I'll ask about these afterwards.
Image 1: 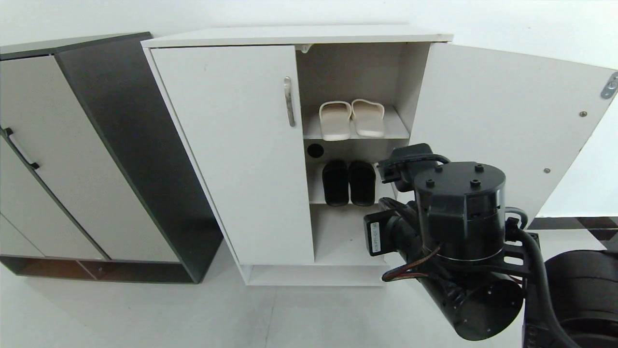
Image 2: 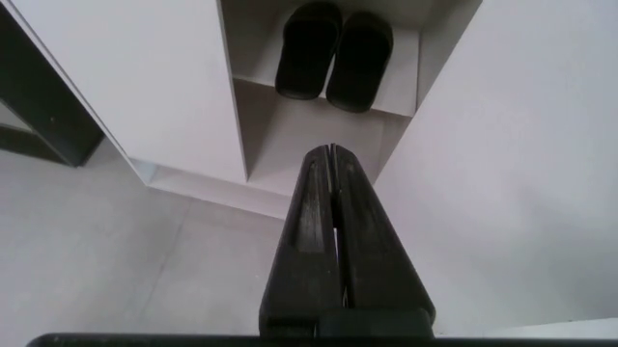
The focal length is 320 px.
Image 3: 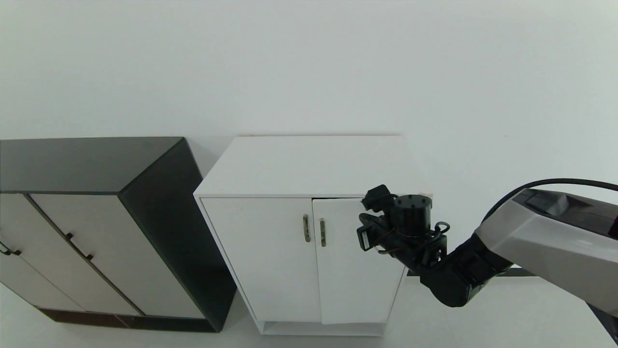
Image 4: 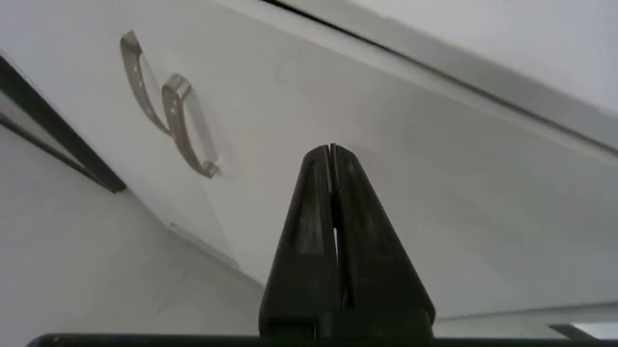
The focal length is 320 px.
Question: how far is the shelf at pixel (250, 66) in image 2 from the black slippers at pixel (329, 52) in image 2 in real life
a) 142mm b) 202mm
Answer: a

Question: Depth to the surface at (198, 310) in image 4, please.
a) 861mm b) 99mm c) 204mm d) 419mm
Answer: a

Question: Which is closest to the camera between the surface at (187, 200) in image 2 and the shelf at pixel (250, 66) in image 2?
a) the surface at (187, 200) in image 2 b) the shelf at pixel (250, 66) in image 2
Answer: b

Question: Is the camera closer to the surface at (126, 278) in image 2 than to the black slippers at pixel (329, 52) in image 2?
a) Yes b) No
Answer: b

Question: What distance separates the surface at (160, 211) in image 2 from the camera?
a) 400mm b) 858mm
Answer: b

